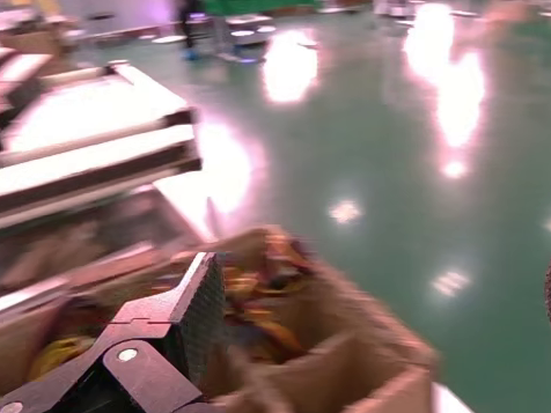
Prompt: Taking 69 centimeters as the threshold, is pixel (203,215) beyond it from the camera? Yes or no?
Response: Yes.

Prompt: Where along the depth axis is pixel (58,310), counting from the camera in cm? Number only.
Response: 46.3

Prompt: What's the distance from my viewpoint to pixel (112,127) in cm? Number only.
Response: 119.6

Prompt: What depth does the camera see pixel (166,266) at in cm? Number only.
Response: 50.5

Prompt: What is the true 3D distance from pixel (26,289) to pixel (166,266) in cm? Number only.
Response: 110.8

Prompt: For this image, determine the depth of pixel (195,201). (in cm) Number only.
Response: 181.4

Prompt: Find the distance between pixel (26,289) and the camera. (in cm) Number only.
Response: 144.8

